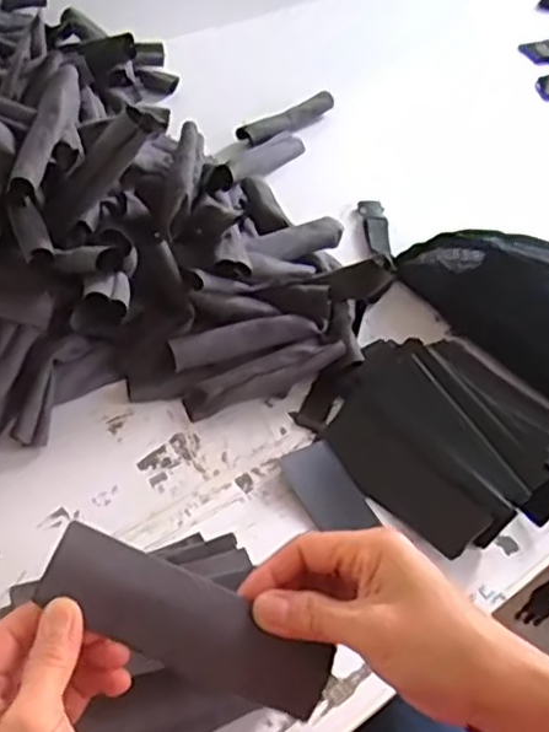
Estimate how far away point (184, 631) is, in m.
0.380
